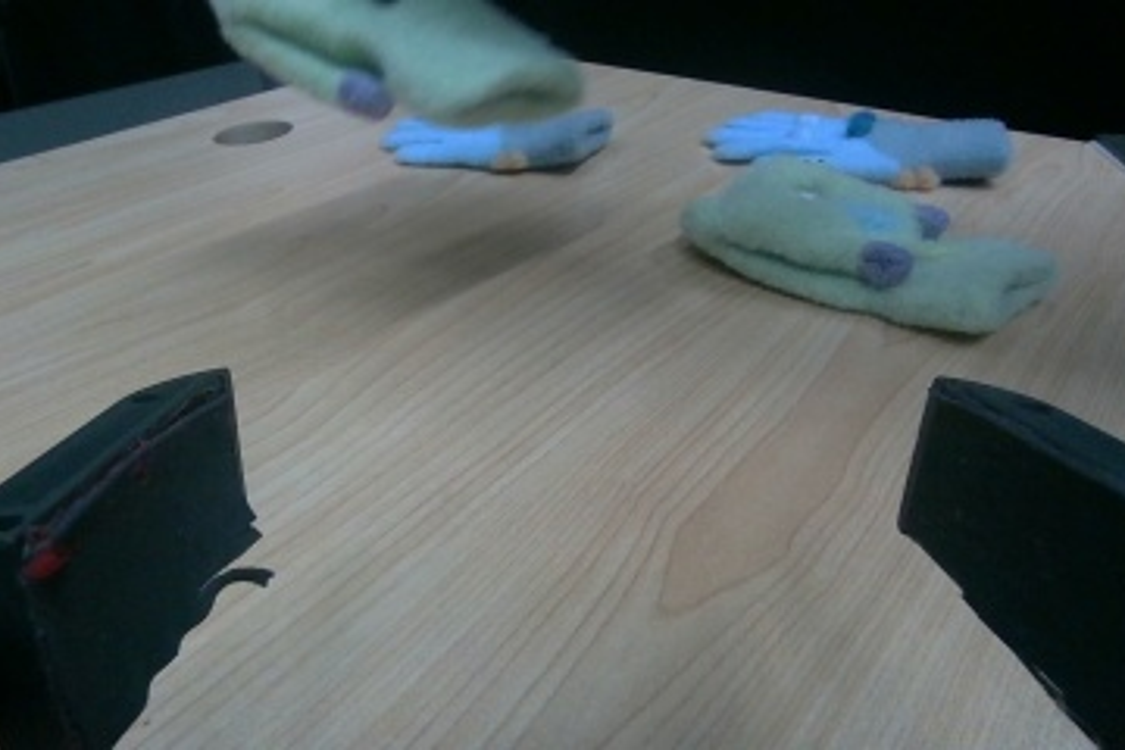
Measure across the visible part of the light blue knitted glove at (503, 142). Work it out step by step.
True size ≈ 12.5 cm
Edges: (386, 149), (607, 137)
Size in the image = √((607 − 386)² + (149 − 137)²) = 221 px
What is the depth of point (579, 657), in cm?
13.7
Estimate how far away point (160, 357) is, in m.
0.23
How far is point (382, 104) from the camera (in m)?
0.21
